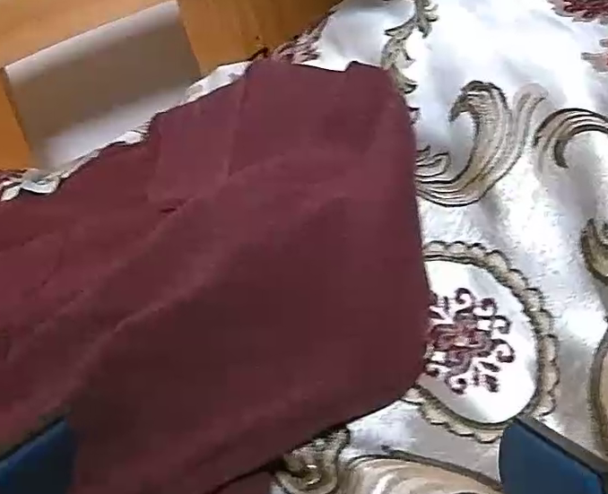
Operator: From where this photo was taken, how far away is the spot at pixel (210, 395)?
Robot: Around 219 millimeters.
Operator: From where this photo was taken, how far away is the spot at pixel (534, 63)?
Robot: Around 254 millimeters.
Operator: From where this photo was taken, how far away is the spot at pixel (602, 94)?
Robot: Around 228 millimeters.
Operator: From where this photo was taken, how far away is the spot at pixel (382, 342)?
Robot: Around 216 millimeters.
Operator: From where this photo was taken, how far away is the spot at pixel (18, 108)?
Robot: Around 481 millimeters.
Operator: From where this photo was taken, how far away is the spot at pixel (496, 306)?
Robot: Around 227 millimeters.
